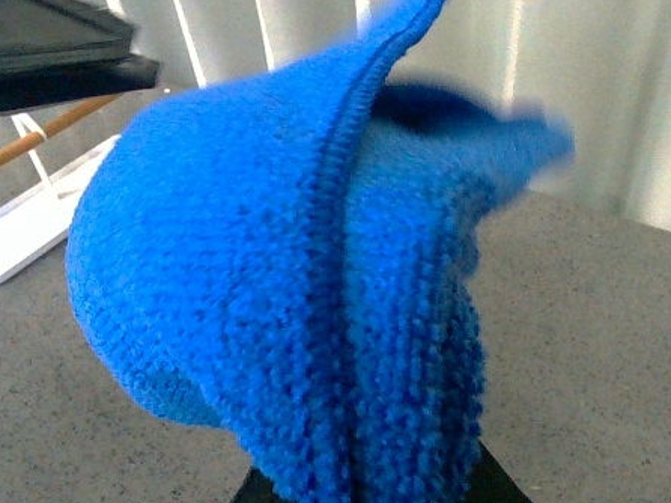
the towel near column 261, row 286 distance from lens: 71 mm
distance from camera to pixel column 352, row 466: 67 mm
pixel column 468, row 466 camera range: 70 mm
